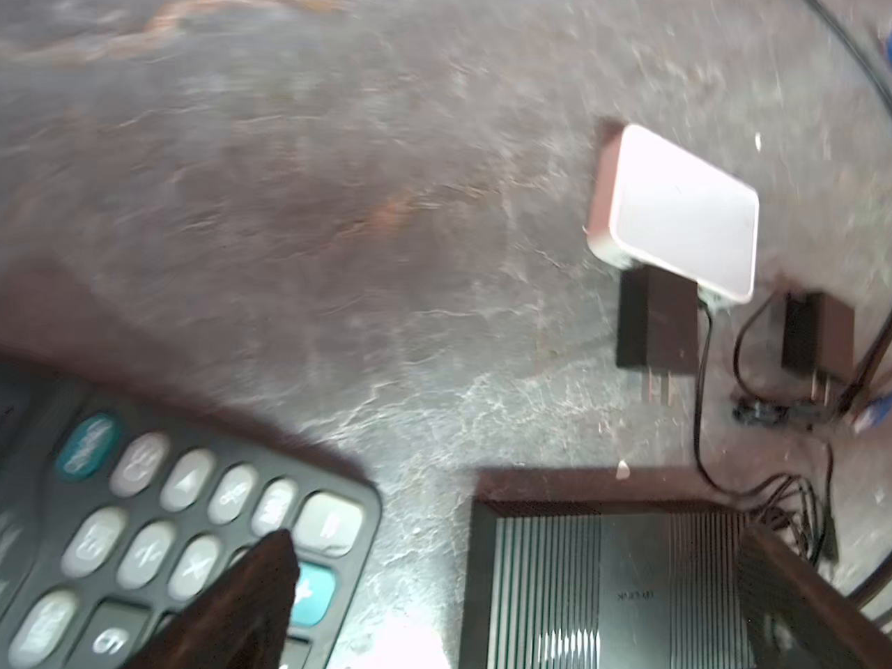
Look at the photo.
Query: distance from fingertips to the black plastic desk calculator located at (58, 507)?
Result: 13.7 centimeters.
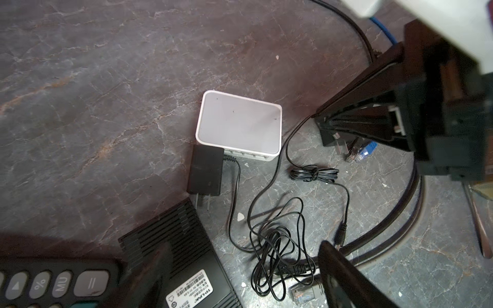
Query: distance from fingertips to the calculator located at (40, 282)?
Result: 17.5 centimeters.
